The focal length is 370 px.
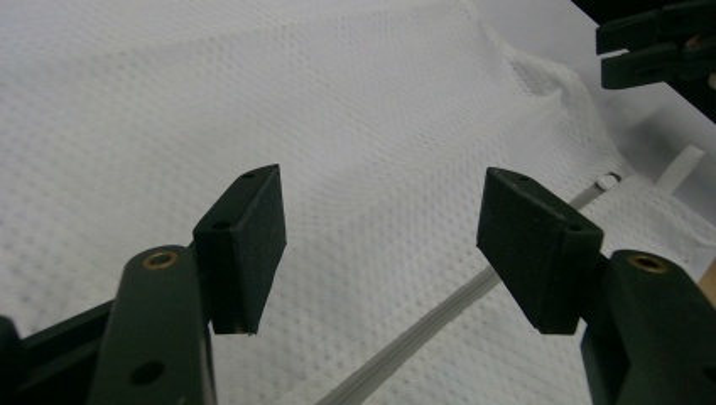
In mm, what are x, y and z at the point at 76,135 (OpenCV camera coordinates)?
(-135, -32, 176)

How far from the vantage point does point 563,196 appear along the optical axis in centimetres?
25.8

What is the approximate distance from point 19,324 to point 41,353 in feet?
0.35

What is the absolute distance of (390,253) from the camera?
193mm

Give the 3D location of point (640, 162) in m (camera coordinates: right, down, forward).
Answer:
(0.250, -0.034, 0.318)

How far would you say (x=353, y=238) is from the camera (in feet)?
0.63

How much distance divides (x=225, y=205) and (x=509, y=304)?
0.17m

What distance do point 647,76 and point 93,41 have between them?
1.162 ft

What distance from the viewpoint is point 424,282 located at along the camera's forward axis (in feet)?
0.63

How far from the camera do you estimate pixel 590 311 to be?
0.259ft

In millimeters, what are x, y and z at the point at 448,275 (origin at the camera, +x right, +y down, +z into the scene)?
(50, 40, 196)

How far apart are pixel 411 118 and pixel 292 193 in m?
0.11

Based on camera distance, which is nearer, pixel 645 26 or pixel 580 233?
pixel 580 233

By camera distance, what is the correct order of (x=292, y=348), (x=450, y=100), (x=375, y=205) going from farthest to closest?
(x=450, y=100) → (x=375, y=205) → (x=292, y=348)

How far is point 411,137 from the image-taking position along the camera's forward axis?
0.24 m

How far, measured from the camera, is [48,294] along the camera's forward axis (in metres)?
0.14

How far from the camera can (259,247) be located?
0.290ft

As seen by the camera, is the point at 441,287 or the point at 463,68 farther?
the point at 463,68

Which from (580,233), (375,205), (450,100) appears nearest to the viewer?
(580,233)

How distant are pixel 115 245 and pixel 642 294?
0.18m

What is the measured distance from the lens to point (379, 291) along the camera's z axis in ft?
0.59

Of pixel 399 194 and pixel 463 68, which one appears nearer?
pixel 399 194

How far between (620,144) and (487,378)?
269 mm
